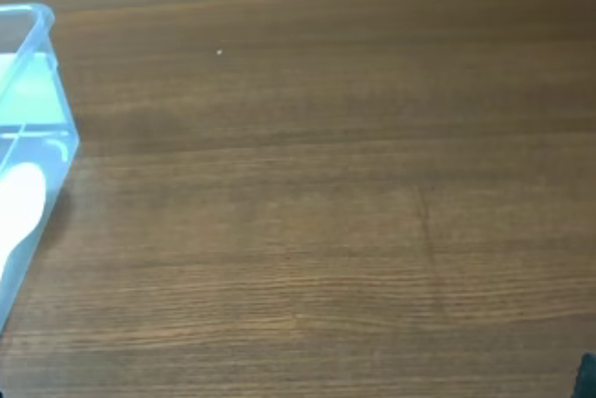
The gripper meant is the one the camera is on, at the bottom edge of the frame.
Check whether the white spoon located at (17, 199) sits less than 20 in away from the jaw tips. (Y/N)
Y

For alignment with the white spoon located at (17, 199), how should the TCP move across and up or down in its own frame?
6.5 in left, 3.9 in down

